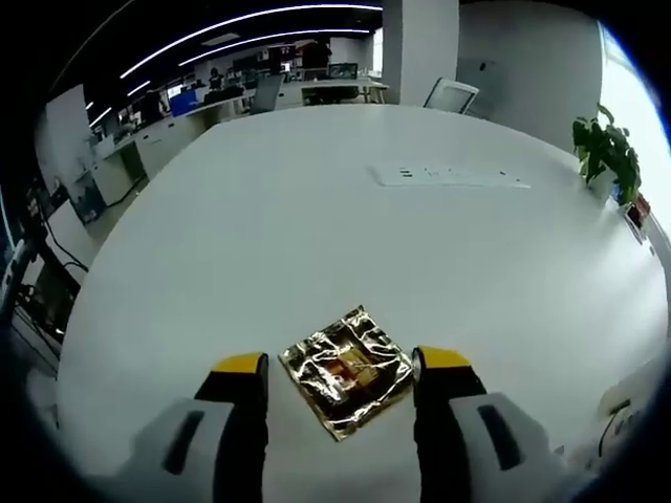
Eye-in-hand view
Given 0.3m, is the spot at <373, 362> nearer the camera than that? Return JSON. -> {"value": true}
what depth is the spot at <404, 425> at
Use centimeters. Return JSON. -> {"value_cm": 9.0}
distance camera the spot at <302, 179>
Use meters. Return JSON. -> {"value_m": 0.269}
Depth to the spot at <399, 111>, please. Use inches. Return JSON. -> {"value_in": 23.3}
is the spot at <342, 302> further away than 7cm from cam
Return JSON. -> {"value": true}
